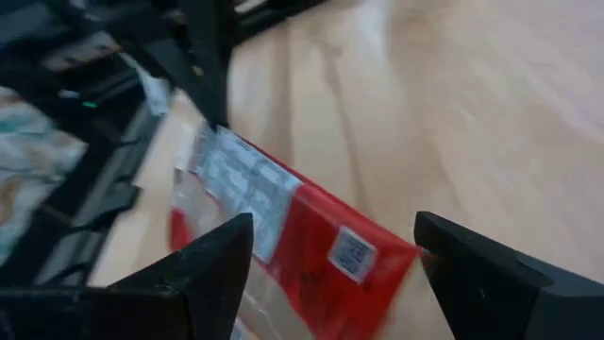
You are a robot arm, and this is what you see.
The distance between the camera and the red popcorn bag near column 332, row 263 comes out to 9.8 cm.
